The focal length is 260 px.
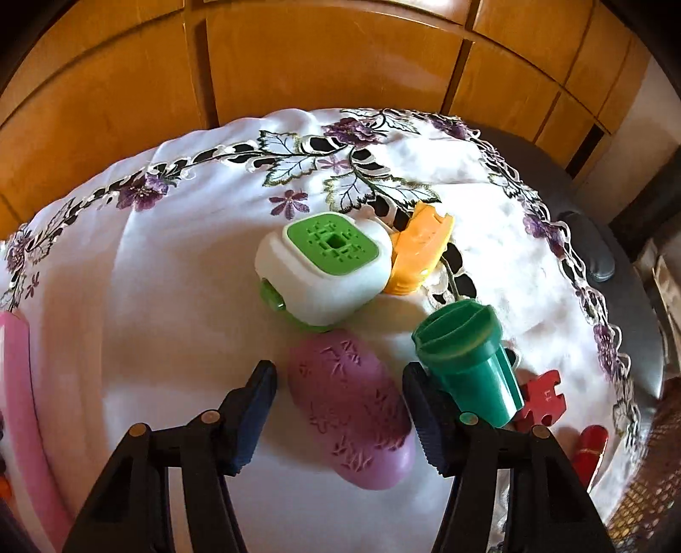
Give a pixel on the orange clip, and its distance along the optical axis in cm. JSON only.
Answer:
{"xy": [419, 255], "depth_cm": 13.5}

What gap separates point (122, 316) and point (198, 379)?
0.222 feet

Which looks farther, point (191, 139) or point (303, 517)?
point (191, 139)

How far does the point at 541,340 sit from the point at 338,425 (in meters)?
0.152

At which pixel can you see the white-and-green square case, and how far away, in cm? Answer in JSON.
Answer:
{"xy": [327, 272], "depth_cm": 9.9}

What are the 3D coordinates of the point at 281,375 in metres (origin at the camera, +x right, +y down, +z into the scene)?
(-0.028, 0.038, 0.120)

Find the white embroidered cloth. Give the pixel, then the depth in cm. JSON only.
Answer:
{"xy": [170, 297], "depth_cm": 13.1}

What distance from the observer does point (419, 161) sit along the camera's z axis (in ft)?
0.715

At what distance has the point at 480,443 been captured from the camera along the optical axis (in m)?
0.061

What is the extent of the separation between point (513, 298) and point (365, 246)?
12.2cm

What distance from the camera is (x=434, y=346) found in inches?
3.55

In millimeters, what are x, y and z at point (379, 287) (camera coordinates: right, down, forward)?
(18, -4, 116)

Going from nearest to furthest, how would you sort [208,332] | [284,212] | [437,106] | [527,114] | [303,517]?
[303,517]
[208,332]
[284,212]
[437,106]
[527,114]

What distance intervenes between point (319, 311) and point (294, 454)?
6.8cm

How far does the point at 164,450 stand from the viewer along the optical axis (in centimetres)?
5.8

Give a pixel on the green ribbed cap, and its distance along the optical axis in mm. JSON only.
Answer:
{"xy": [463, 362], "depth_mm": 80}

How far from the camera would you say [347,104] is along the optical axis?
304 mm

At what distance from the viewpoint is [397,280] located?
0.436ft

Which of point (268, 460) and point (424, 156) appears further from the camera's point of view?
point (424, 156)

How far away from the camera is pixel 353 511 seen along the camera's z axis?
91 mm

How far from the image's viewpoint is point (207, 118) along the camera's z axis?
25.1cm
